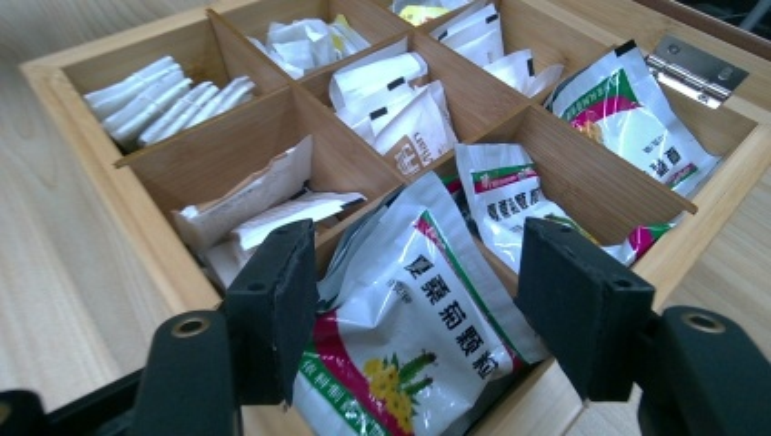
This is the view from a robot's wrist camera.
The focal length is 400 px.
- Suppose the printed packet @ (424, 333) doesn't move. Would the metal hinge @ (686, 68) have to travel farther from the camera or closer to the camera to reach it?
- Closer
- which way does the printed packet @ (424, 333) move in the image to get to the metal hinge @ (686, 68), up or down?
- Up
- Do you think the metal hinge @ (686, 68) is too wide for the gripper fingers if they open to 1.8 in?
- No
- Would a person carrying the pale wooden box @ (175, 175) over to the metal hinge @ (686, 68) have to move it toward the right or the left side of the photo?
- Right
